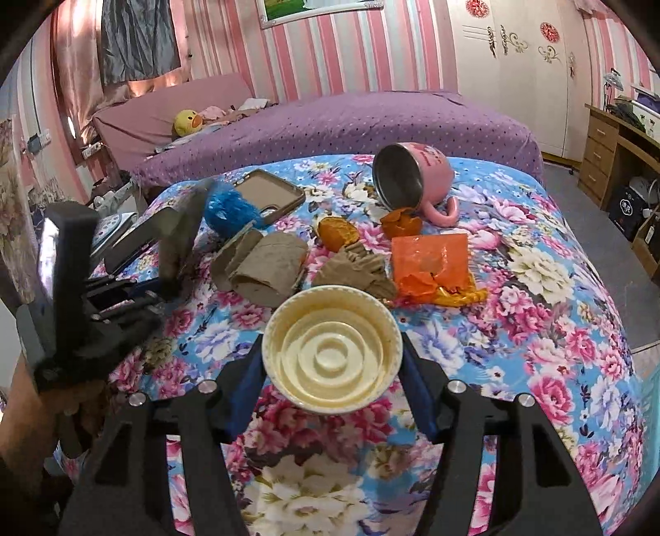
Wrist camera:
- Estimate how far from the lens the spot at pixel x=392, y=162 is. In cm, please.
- Around 25.5 cm
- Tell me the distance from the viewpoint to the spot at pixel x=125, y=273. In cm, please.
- Around 28.0 cm
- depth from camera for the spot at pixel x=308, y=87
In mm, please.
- Around 2299 mm
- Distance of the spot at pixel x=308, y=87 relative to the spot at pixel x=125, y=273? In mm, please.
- Around 2884 mm
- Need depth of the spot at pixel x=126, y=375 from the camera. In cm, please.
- Around 16.1 cm
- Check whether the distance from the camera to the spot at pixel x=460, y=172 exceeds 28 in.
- No
